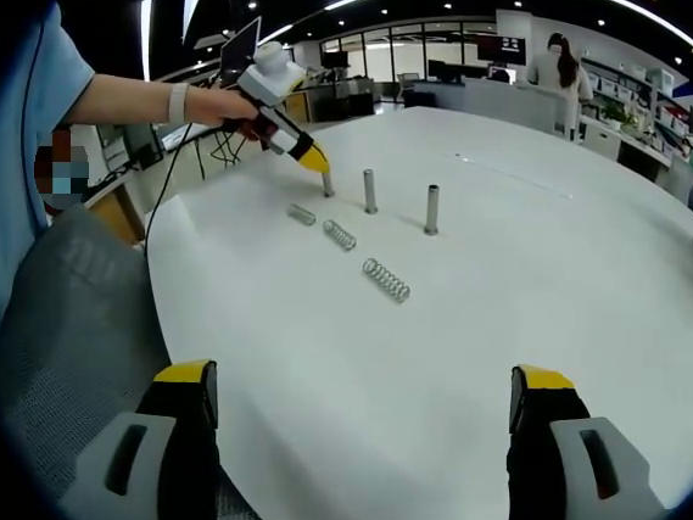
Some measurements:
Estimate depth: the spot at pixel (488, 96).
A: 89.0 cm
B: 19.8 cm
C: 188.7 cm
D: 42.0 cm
A

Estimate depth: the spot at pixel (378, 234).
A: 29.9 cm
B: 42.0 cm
A

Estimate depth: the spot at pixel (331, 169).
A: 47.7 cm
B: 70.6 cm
A

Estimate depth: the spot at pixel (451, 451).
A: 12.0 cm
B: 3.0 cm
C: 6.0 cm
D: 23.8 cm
A

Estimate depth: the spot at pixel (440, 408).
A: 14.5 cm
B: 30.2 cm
A

